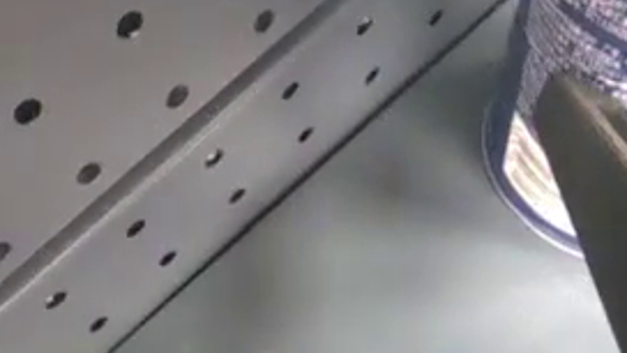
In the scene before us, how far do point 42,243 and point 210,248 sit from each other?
58mm

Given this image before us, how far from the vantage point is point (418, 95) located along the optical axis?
0.722 feet

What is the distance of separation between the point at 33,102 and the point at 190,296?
0.09 metres

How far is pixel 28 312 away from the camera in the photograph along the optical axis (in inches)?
6.39

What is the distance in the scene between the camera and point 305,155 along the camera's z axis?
20.5 centimetres

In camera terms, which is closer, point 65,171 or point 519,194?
point 65,171

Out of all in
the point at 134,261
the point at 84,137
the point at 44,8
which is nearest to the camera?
the point at 44,8

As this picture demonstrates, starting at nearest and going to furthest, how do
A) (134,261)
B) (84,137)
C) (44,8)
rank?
1. (44,8)
2. (84,137)
3. (134,261)

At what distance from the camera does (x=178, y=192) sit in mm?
173

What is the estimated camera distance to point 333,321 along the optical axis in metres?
0.20

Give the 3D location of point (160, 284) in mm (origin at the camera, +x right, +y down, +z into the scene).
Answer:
(-40, 28, 195)

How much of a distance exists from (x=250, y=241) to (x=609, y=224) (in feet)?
0.36

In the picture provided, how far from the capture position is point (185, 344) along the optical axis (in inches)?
7.82

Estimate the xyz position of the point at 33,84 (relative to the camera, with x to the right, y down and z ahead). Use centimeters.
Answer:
(-4.7, -1.6, 12.1)

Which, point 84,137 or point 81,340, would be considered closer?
point 84,137

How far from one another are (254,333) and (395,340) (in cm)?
3.5

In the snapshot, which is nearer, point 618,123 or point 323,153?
point 618,123

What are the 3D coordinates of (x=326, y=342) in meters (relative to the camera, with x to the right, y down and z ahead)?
(0.002, 0.042, 0.196)

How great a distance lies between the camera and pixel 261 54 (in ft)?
0.53

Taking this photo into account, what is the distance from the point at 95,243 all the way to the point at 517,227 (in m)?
0.11

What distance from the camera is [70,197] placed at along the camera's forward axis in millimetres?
148

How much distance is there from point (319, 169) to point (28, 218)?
92 mm

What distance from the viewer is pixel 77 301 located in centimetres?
17.2
